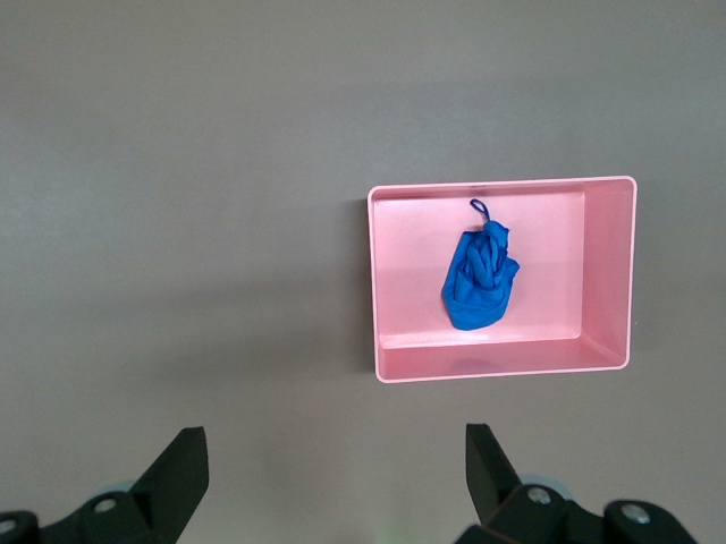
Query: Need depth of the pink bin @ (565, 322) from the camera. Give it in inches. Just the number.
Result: 25.0
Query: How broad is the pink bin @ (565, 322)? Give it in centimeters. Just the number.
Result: 32.8
